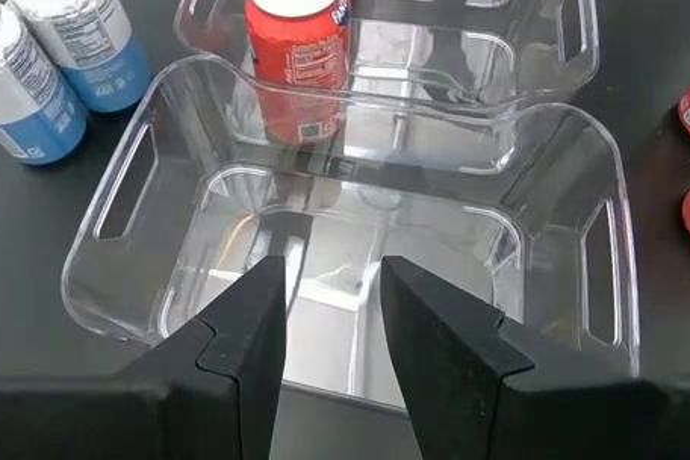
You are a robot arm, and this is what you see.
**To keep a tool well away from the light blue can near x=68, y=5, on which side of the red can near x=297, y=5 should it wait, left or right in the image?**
right

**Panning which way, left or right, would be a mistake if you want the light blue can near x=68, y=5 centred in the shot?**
right

